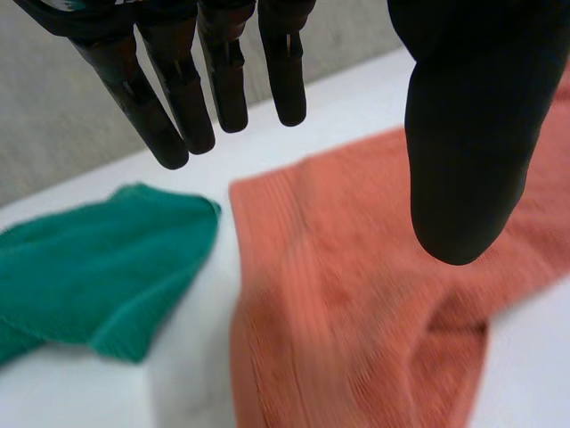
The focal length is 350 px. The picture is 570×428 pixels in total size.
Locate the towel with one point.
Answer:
(356,295)

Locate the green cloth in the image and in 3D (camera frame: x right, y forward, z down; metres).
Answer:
(90,268), at (-0.163, 0.290, 0.043)

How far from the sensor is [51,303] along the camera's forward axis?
10.38 inches

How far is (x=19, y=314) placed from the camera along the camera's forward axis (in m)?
0.255

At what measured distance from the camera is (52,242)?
0.302 meters

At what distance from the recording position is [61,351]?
0.878ft

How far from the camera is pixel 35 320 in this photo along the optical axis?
0.257 m

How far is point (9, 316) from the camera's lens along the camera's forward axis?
253 mm
